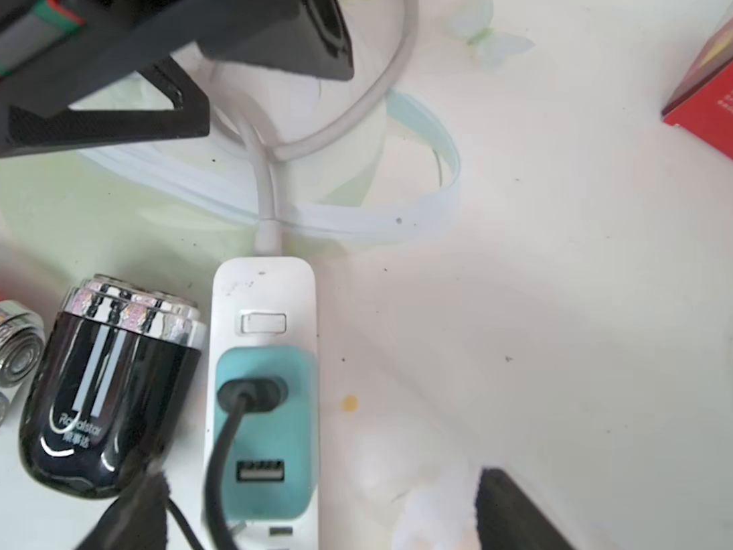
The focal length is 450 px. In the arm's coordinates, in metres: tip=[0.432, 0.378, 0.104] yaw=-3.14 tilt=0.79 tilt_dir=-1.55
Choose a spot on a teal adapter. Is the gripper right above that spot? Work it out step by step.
Teal adapter: at (273, 461)
Where the gripper would land: (325, 474)
Offset right in the picture ≈ -0.013 m
Offset up in the picture ≈ 0.003 m
Picture right, in the arm's axes = (cos(yaw), sin(yaw)) = (cos(-3.14), sin(-3.14)) = (-1.000, -0.002)
Picture up, in the arm's axes = (-sin(yaw), cos(yaw)) = (0.002, -1.000)
Move = offset right * picture right + offset up * picture up = -0.013 * (-1.000, -0.002) + 0.003 * (0.002, -1.000) = (0.013, -0.003) m
Goal = tip + move = (0.432, 0.378) + (0.013, -0.003) = (0.445, 0.375) m
Length of the move = sqrt(0.013^2 + (-0.003)^2) = 0.013 m
Lined up (within 0.02 m)? 0.013 < 0.02, so yes
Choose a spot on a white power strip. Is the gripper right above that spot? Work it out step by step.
White power strip: at (264, 288)
Where the gripper would land: (325, 474)
Offset right in the picture ≈ -0.024 m
Offset up in the picture ≈ 0.054 m
Picture right, in the arm's axes = (cos(yaw), sin(yaw)) = (cos(-3.14), sin(-3.14)) = (-1.000, -0.002)
Picture up, in the arm's axes = (-sin(yaw), cos(yaw)) = (0.002, -1.000)
Move = offset right * picture right + offset up * picture up = -0.024 * (-1.000, -0.002) + 0.054 * (0.002, -1.000) = (0.024, -0.054) m
Goal = tip + move = (0.432, 0.378) + (0.024, -0.054) = (0.456, 0.324) m
Length of the move = sqrt(0.024^2 + (-0.054)^2) = 0.059 m
Lined up (within 0.02 m)? 0.059 >= 0.02, so no
